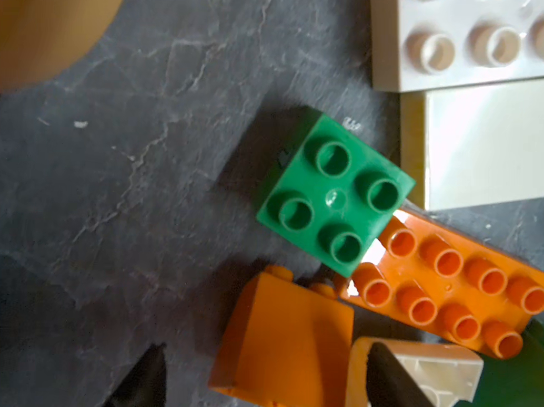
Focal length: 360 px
Input: Starting your eye at the green lego brick at 331,192 in the image and moving it to the orange brick at 433,279, does your gaze move left or right?
Output: right
Input: Counting the green lego brick at 331,192 and the orange brick at 433,279, how many lie further right in the image than the orange brick at 433,279: one or none?
Output: none
Input: Scanning the photo from top to bottom, which of the green lego brick at 331,192 or the orange brick at 433,279 would you reach last?
Output: the orange brick
